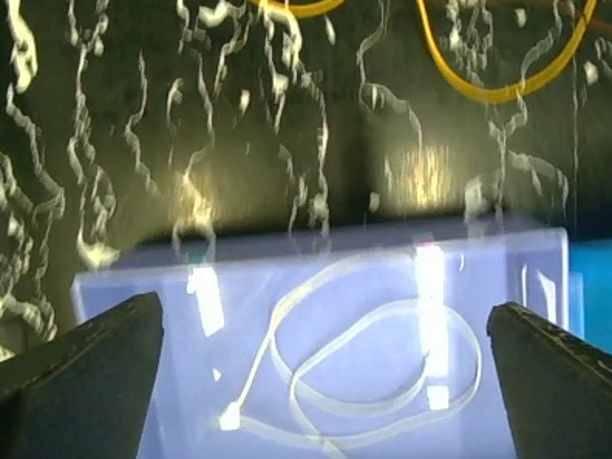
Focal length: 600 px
Say the depth of point column 163, row 407. [millimetres]

359 mm

I want to know how far point column 163, row 407 is from point column 203, row 227. [millimetres]

110 mm

Let me know the depth of point column 295, row 363. [millimetres]

350 mm

Report the depth value at point column 427, row 424. [millimetres]

351 mm

Estimate the true distance between point column 214, row 388 and point column 95, row 31. [millimetres]

210 mm

Give the 3D distance separating point column 295, row 363 and point column 427, row 424. [millimetres]

86 mm

